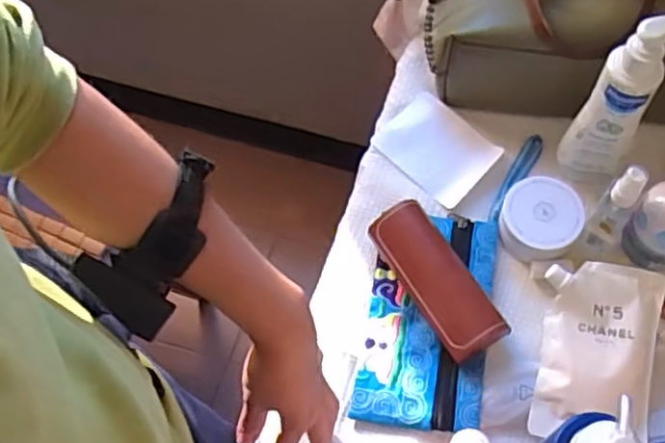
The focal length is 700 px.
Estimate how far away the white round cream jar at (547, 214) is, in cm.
67.6
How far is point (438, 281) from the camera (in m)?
0.638
